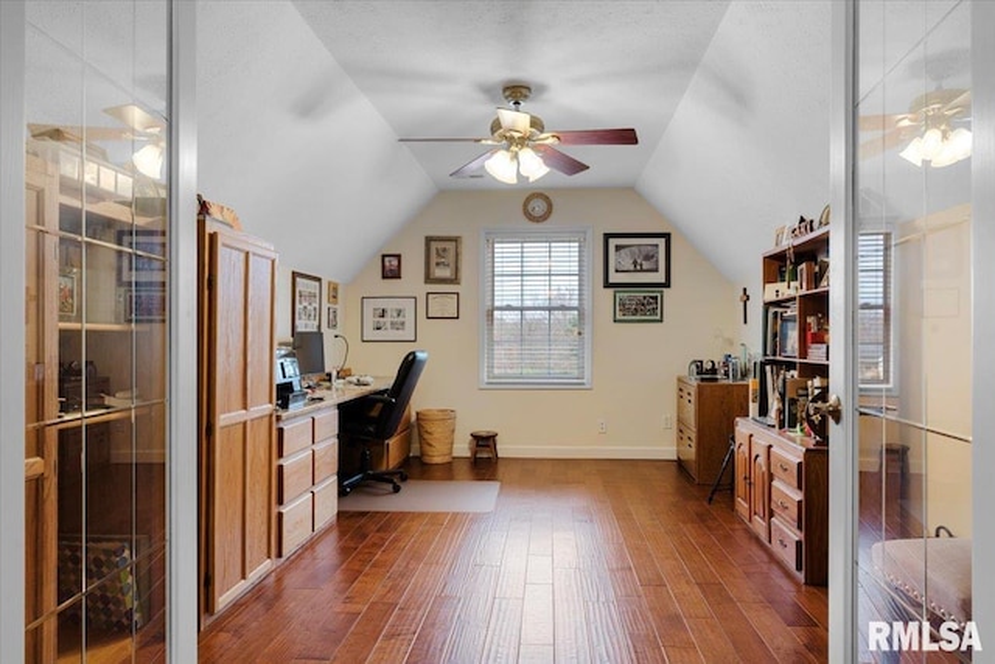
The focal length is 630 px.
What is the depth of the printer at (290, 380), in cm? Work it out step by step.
Edge pixels: (289, 351), (291, 408)
Physical span ≈ 32.7 cm
Span in the image = sqrt((291 - 289)^2 + (408 - 351)^2) = 57 px
Depth = focal length * physical span / span in the image = 630 * 32.7 / 57 = 361.4 cm
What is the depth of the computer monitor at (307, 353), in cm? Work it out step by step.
Edge pixels: (309, 331), (309, 375)
Physical span ≈ 33.2 cm
Span in the image = 375 - 331 = 44 px
Depth = focal length * physical span / span in the image = 630 * 33.2 / 44 = 475.4 cm
